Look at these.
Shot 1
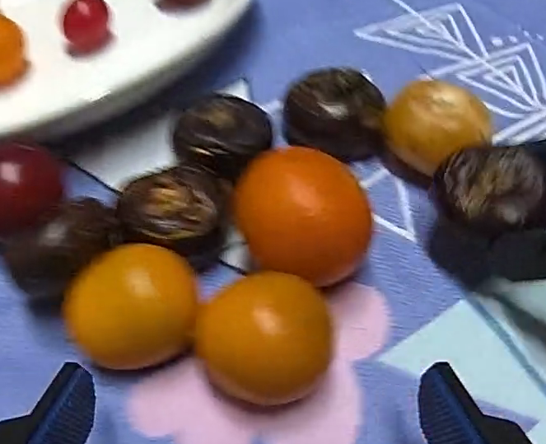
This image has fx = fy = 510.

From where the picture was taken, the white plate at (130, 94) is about 196 mm away.
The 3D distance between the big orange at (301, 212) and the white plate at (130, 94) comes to 99 mm.
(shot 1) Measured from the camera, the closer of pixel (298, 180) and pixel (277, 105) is pixel (298, 180).
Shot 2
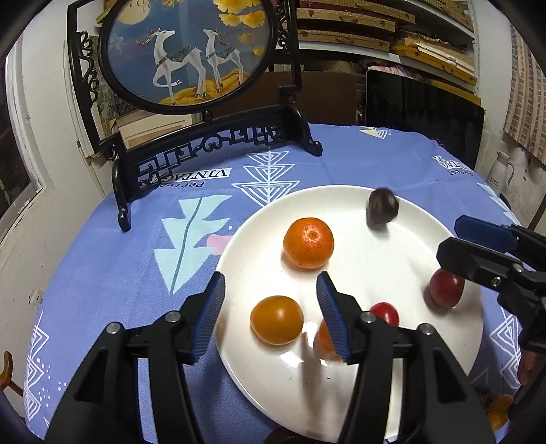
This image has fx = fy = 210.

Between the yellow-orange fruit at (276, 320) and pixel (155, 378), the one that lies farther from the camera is the yellow-orange fruit at (276, 320).
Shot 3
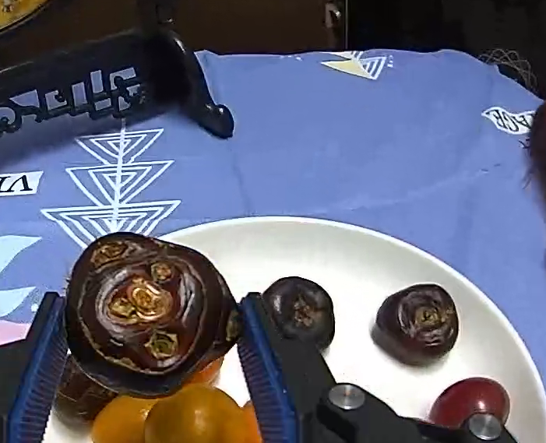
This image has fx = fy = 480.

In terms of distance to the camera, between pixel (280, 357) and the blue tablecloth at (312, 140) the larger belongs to the blue tablecloth at (312, 140).
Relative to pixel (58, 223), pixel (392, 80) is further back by 237 mm.
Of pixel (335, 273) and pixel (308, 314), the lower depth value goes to pixel (308, 314).
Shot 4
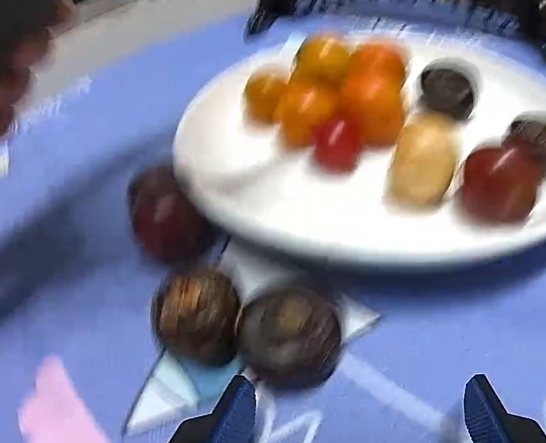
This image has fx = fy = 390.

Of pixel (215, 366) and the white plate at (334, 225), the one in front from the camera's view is pixel (215, 366).
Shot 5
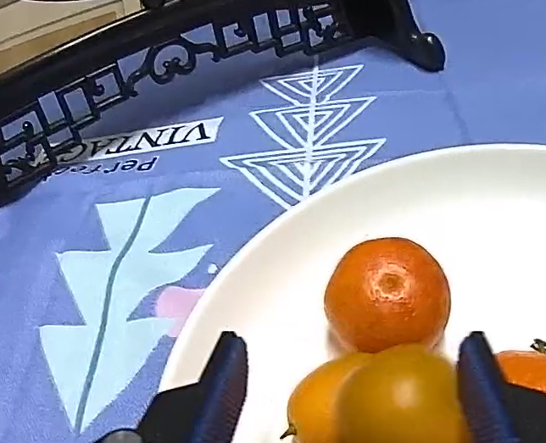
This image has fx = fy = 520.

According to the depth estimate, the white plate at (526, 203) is 225 mm from the camera.
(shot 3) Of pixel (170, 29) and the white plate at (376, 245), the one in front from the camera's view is the white plate at (376, 245).
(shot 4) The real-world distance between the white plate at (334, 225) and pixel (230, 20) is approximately 523 mm.
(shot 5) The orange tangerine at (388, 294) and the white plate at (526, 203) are 103 mm apart.
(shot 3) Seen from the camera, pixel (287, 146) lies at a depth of 433 mm.
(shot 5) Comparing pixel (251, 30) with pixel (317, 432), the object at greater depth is pixel (251, 30).
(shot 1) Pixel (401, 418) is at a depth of 137 mm.
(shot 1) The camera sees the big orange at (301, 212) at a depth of 142 mm.
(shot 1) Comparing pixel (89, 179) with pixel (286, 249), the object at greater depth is pixel (89, 179).
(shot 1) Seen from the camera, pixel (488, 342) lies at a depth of 150 mm.
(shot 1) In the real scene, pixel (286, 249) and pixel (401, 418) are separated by 60 mm, point to point.
